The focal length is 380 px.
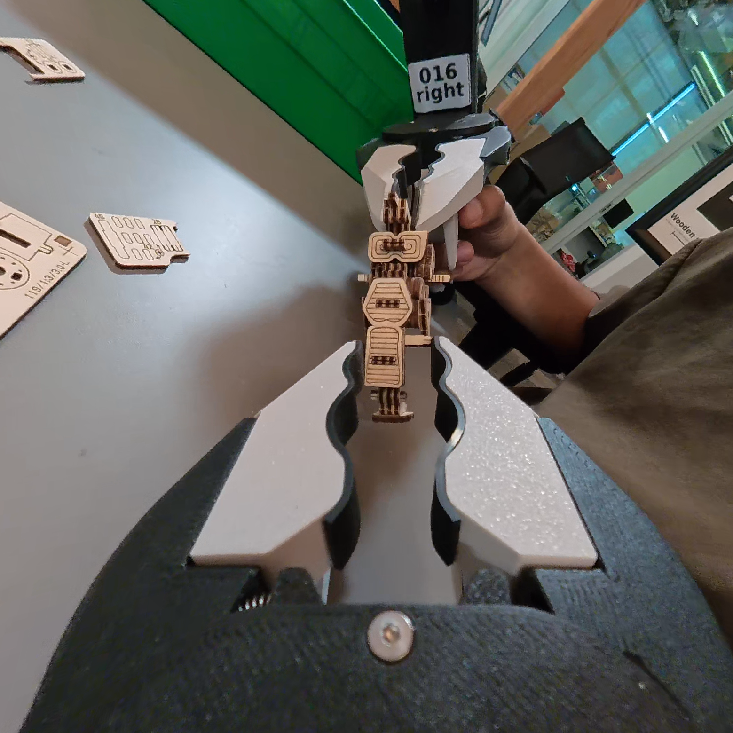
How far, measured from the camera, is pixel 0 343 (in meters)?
0.131

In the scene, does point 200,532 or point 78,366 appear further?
point 78,366

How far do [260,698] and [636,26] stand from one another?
20.608 feet

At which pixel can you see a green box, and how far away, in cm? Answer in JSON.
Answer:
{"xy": [263, 24], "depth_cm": 31.1}

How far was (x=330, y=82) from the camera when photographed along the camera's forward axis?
335 mm

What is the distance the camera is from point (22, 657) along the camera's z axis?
97 mm

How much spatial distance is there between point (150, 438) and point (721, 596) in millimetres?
239

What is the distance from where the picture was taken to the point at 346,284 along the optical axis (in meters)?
0.280

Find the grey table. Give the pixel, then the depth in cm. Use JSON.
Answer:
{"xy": [166, 366], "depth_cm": 16.1}

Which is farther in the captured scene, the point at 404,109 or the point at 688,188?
the point at 688,188

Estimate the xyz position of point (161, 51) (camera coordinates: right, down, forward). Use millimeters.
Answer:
(-144, -225, 293)

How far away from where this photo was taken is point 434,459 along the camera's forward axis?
23.6 cm

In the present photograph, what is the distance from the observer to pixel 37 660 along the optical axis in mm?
98

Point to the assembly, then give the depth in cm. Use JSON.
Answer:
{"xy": [385, 317], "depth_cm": 14.7}

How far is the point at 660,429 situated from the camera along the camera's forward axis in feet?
0.721

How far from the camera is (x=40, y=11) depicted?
23.1 centimetres

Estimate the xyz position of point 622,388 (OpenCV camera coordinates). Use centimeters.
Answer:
(18.8, 1.7, 26.1)

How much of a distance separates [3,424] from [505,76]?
5353 mm

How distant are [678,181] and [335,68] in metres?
4.550

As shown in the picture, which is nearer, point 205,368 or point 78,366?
point 78,366
